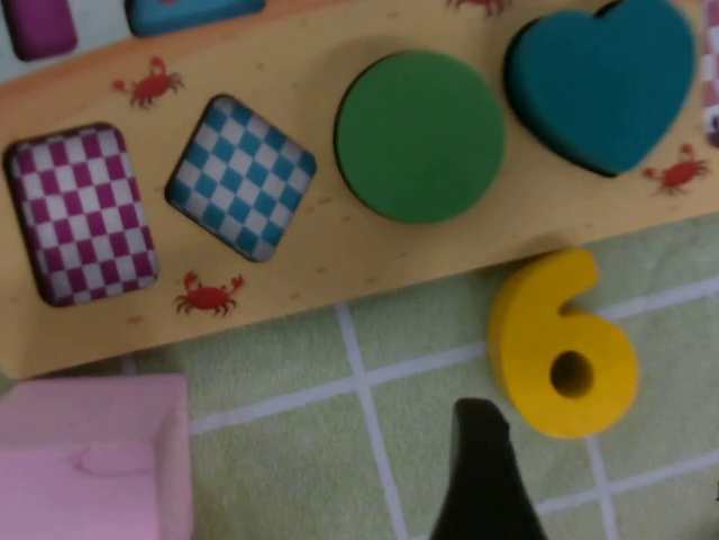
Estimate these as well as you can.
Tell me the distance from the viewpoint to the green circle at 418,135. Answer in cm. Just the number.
14.0
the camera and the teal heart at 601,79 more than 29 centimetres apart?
Nope.
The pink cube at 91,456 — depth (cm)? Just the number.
12.5
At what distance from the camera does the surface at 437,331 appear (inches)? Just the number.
6.8
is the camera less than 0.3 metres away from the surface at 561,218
Yep.
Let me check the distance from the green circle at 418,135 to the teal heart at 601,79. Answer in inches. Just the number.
1.6
